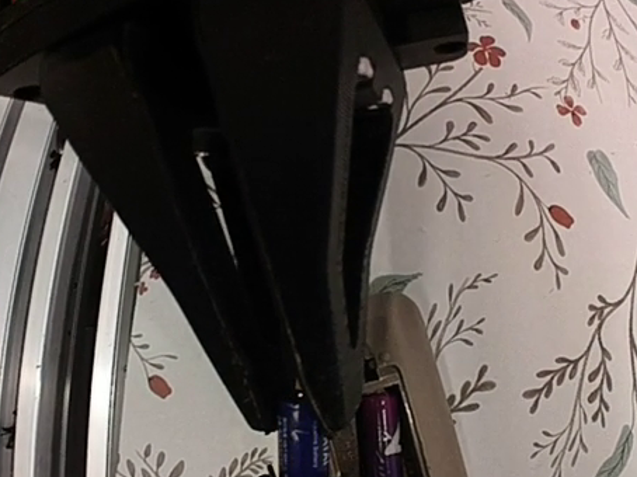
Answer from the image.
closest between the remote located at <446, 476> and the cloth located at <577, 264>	the remote
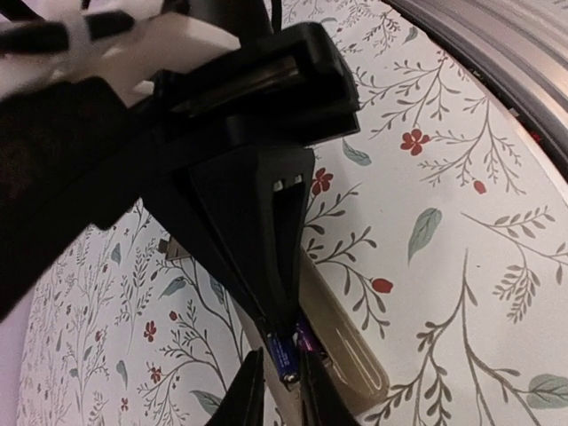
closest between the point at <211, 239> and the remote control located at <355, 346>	the point at <211, 239>
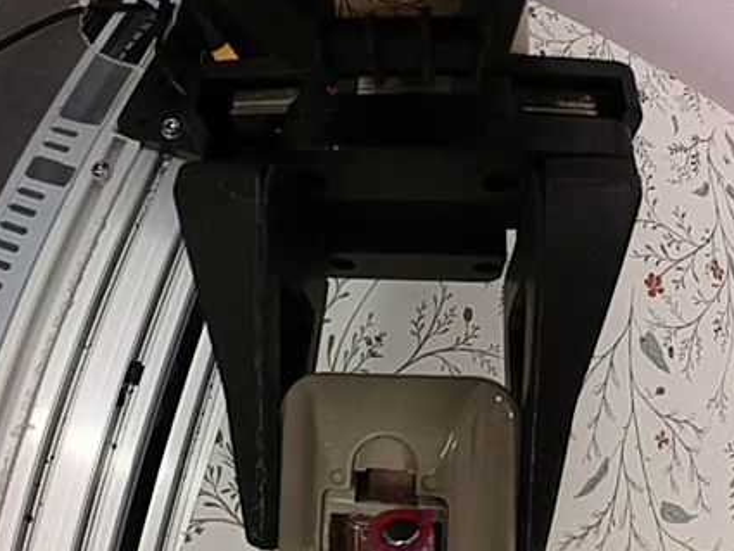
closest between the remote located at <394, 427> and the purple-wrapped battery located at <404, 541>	the purple-wrapped battery
